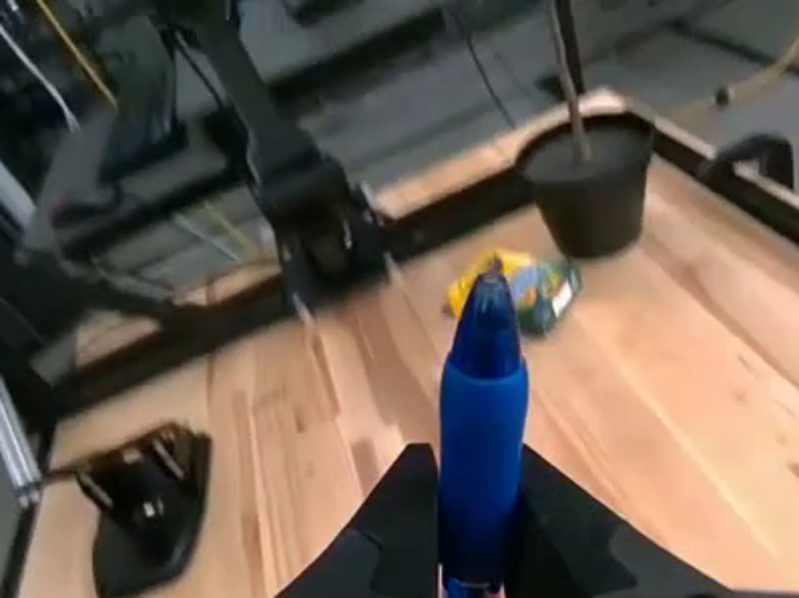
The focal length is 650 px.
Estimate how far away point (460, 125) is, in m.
2.88
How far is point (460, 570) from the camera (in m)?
0.09
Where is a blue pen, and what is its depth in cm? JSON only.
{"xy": [484, 374], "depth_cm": 7.9}
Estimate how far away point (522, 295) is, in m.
0.56
